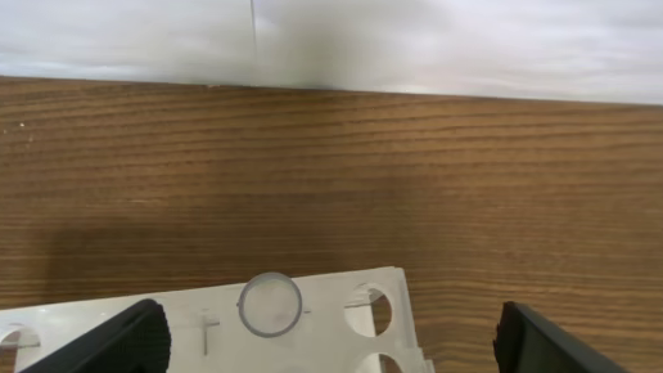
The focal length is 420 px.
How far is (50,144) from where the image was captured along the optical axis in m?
0.263

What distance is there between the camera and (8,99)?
0.893 ft

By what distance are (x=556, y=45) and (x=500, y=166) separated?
0.084m

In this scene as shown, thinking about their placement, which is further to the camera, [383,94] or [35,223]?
[383,94]

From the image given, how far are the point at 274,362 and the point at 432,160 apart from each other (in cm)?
18.4

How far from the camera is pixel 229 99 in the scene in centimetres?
28.6

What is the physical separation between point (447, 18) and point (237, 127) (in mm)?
147

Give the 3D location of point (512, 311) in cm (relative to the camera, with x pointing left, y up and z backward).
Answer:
(-3.9, -2.7, -9.1)

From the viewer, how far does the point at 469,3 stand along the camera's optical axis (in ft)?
0.791

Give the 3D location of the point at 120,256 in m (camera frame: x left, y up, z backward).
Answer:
(0.120, -0.040, -0.238)

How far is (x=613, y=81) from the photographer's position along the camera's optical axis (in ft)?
0.988

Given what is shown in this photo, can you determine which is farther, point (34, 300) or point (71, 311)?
point (34, 300)

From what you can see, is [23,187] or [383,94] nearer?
[23,187]

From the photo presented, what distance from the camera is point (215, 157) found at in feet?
0.880

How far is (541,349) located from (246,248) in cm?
19.3

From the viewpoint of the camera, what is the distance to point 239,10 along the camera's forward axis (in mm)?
246

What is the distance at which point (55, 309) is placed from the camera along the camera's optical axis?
141mm

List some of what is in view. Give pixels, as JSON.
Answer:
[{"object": "rack", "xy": [179, 346]}]
